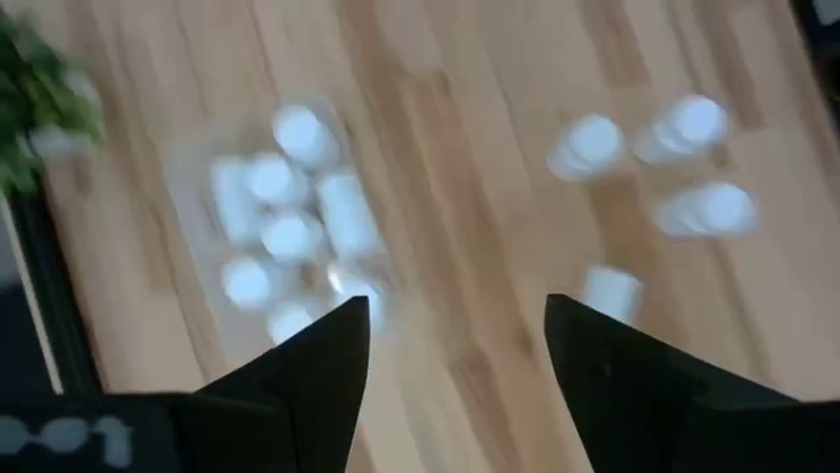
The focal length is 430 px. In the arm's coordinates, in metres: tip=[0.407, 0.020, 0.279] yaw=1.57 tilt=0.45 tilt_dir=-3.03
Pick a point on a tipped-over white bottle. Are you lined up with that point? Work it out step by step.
Tipped-over white bottle: at (587, 151)
Where the gripper would land: (453, 292)
Error right in the image: about 0.101 m
Error up in the image: about 0.106 m
Image right, in the arm's axes = (cos(yaw), sin(yaw)) = (cos(1.57), sin(1.57)) = (0.001, 1.000)
Image up, in the arm's axes = (-sin(yaw), cos(yaw)) = (-1.000, 0.001)
Move = error right * image right + error up * image up = 0.101 * (0.001, 1.000) + 0.106 * (-1.000, 0.001) = (-0.106, 0.101) m
New position = tip + move = (0.407, 0.020) + (-0.106, 0.101) = (0.301, 0.121) m
Length of the move = sqrt((-0.106)^2 + 0.101^2) = 0.146 m
Lined up (within 0.02 m)? 0.146 >= 0.02, so no
